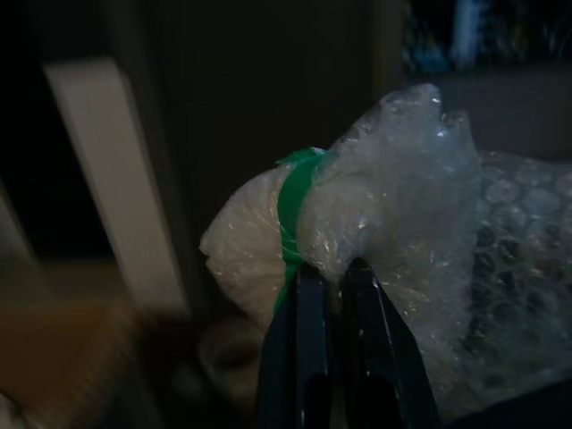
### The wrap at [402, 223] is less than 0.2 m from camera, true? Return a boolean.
true

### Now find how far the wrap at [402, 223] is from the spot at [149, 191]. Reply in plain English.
The distance is about 0.818 m.

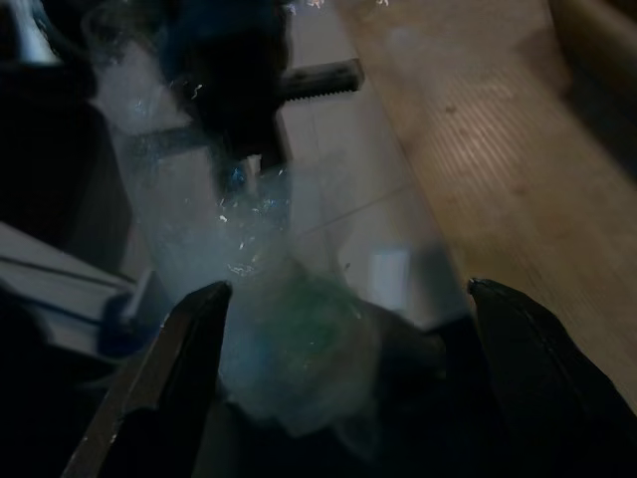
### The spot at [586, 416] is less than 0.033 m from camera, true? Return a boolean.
false

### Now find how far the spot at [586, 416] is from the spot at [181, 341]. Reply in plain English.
The distance is about 0.072 m.

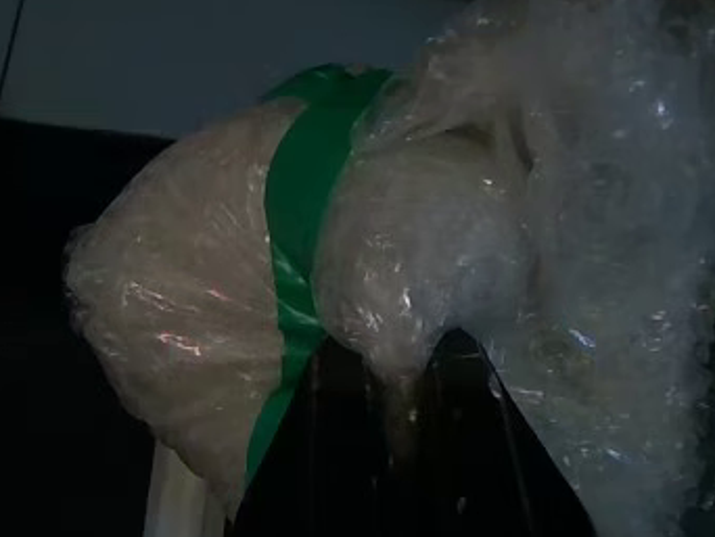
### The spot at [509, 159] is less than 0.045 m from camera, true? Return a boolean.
false

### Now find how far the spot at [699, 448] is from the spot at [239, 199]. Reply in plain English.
The distance is about 0.076 m.

